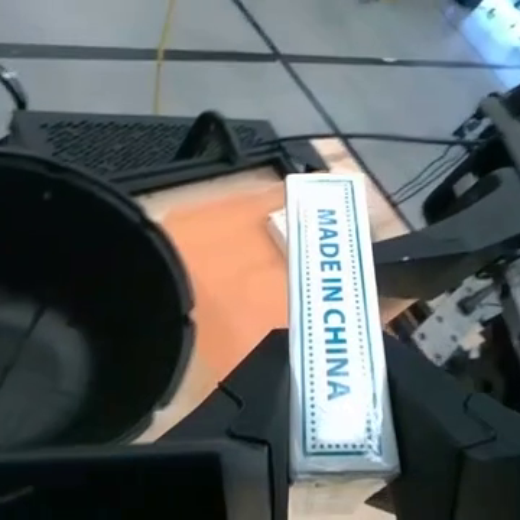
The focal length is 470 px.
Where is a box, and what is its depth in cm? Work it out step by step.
Pixel: (334, 325)
Edge pixels: (291, 326), (379, 323)
Apparent size = sqrt((379 - 291)^2 + (326 - 323)^2) = 88 px
Actual size: about 1.7 cm
Depth = focal length * actual size / apparent size = 470 * 1.7 / 88 = 9.1 cm
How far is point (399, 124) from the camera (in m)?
2.944
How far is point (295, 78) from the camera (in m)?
2.548
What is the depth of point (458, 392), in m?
0.073
